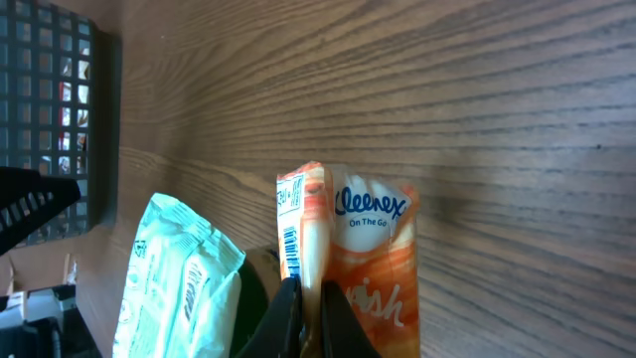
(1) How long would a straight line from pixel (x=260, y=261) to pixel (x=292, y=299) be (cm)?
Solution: ~10.8cm
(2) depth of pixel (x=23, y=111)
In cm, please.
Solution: ~43.7cm
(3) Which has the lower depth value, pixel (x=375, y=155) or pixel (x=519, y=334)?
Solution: pixel (x=519, y=334)
